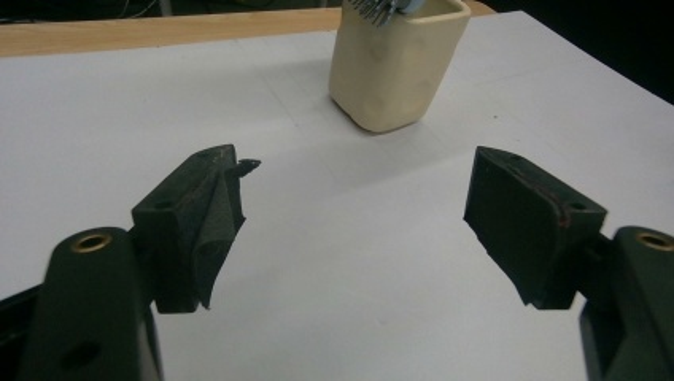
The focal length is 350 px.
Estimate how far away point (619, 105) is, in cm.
45.5
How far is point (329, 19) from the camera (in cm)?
48.9
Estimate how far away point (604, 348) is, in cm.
6.5
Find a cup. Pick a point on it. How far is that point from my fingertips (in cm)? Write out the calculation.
Where the fingertips would meet: pixel (352, 175), depth ~ 10.8 cm
Cup: pixel (396, 64), depth ~ 25.6 cm
Forward = object depth - fingertip depth = 25.6 - 10.8 = 14.8 cm
Right of the fingertips ~ 3.9 cm
Down from the fingertips ~ -9.0 cm
Total distance = sqrt(forward**2 + right**2 + down**2) = sqrt(14.8**2 + 3.9**2 + (-9.0)**2) = 17.8 cm
